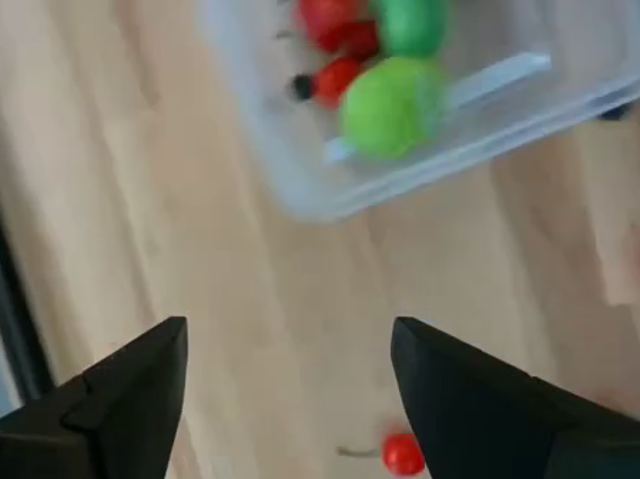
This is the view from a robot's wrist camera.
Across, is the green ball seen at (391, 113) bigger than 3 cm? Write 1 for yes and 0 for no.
1

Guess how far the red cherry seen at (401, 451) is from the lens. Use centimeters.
28.1 cm

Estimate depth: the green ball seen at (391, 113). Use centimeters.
21.1 cm

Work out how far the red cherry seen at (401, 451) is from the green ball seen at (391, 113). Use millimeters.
199 mm

